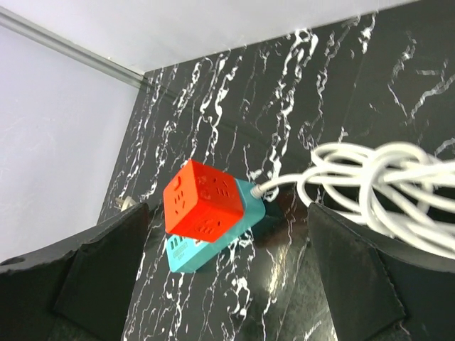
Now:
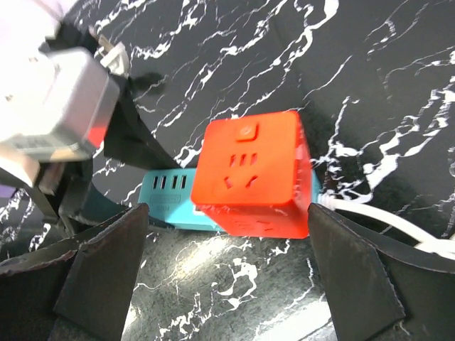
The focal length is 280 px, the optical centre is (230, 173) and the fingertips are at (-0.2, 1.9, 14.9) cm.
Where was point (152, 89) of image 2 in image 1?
[156, 212]
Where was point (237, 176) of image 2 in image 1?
[178, 206]
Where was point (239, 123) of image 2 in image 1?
[172, 182]
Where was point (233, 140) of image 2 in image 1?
[173, 191]
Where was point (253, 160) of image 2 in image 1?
[182, 194]
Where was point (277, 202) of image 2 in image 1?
[194, 204]
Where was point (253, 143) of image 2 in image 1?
[179, 186]
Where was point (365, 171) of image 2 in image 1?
[269, 177]
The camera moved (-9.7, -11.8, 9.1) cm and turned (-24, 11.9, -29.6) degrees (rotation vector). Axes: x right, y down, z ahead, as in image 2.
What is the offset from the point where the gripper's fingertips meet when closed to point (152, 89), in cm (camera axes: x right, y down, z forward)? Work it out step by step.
Same point in image 1: (156, 212)
Lens distortion: small
Corrected for the turn = (156, 212) rotated by (24, -11.9, 29.6) degrees = (105, 30)
Disparity in y = 30 − 89 = -59 px
Pixels from centre = 30 − 173 = -143 px
Depth = (focal length × move down − pixels from centre × move ahead) ÷ disparity = (280 × (-11.8) − (-143) × 9.1) ÷ (-59) = (-3304 − (-1301.3)) ÷ (-59) = -2002.7 ÷ (-59) = 33.9 cm
Right of the camera = (x − centre x) × depth ÷ focal length = (152 − 230) × 33.9 ÷ 280 = -9.4 cm
Down from the camera = (y − centre y) × depth ÷ focal length = (89 − 173) × 33.9 ÷ 280 = -10.2 cm
Offset = (right, down, depth) − fingertips = (-9.4, -10.2, 33.9) − (-0.2, 1.9, 14.9) = (-9.2, -12.1, 19.0) cm
Between the fingers? no
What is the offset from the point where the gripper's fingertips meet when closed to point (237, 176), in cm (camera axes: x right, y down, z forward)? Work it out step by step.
Same point in image 1: (178, 206)
Lens distortion: small
Corrected for the turn = (178, 206) rotated by (24, -11.9, 29.6) degrees = (132, 38)
Disparity in y = 38 − 176 = -138 px
Pixels from centre = 38 − 173 = -135 px
Depth = (focal length × move down − pixels from centre × move ahead) ÷ disparity = (280 × (-11.8) − (-135) × 9.1) ÷ (-138) = (-3304 − (-1228.5)) ÷ (-138) = -2075.5 ÷ (-138) = 15.0 cm
Right of the camera = (x − centre x) × depth ÷ focal length = (237 − 230) × 15.0 ÷ 280 = 0.4 cm
Down from the camera = (y − centre y) × depth ÷ focal length = (176 − 173) × 15.0 ÷ 280 = 0.2 cm
Offset = (right, down, depth) − fingertips = (0.4, 0.2, 15.0) − (-0.2, 1.9, 14.9) = (0.6, -1.7, 0.1) cm
Between the fingers? maybe
